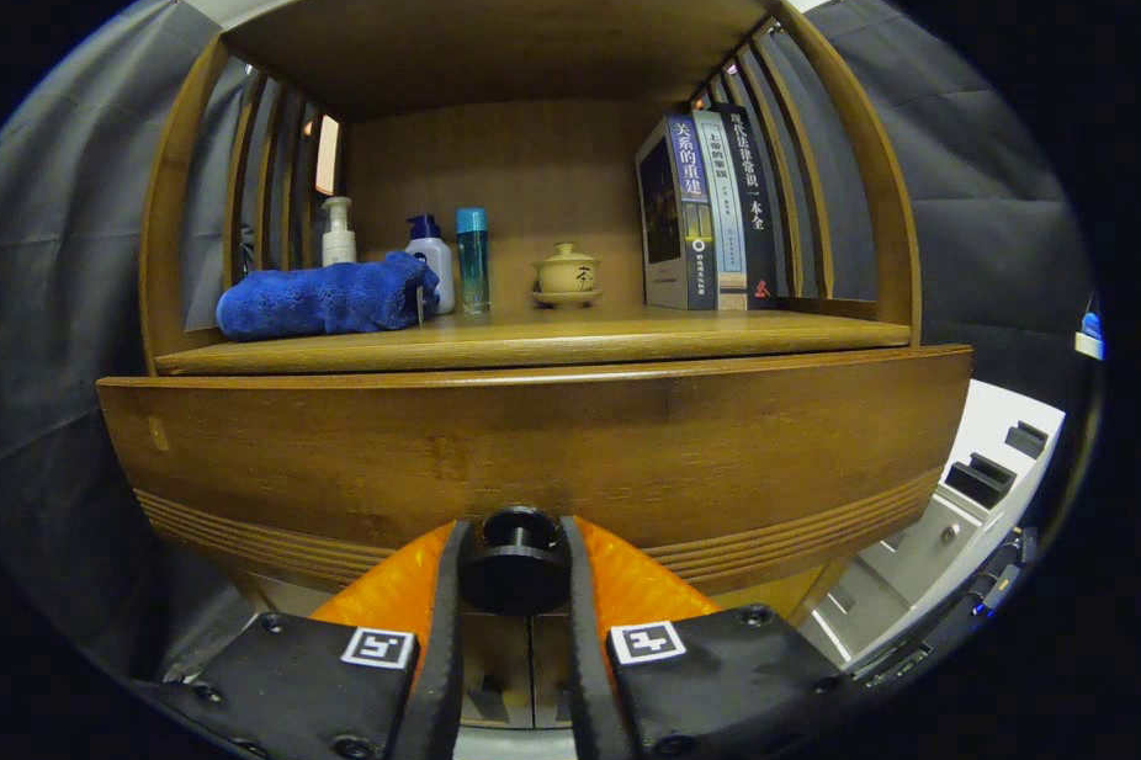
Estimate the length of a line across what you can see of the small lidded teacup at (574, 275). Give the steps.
Physical size ≈ 7.2 cm
Edges: (536, 275), (596, 275)
Size in the image = 596 − 536 = 60 px
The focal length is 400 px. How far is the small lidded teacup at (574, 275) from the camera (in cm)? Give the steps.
Depth = focal length × physical size / size in the image = 400 × 7.2 / 60 = 48.0 cm
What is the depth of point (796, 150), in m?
0.26
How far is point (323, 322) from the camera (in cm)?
28.5
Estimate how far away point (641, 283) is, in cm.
53.5
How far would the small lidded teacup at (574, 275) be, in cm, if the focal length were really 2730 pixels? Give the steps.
Depth = focal length × physical size / size in the image = 2730 × 7.2 / 60 = 327.6 cm
